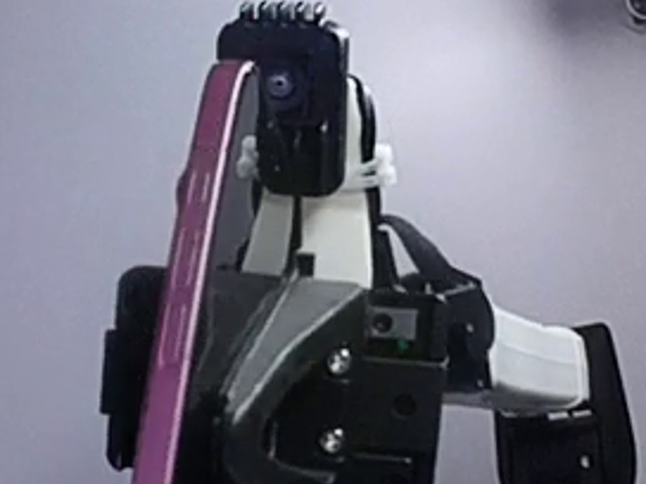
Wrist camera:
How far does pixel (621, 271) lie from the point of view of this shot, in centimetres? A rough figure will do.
74 centimetres
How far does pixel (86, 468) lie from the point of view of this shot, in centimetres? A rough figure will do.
80 centimetres
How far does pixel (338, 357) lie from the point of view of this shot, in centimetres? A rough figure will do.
19 centimetres
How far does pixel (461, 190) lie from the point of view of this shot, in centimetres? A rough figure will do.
76 centimetres
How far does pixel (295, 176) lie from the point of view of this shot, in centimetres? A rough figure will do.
23 centimetres
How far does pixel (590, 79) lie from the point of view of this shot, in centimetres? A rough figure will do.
74 centimetres
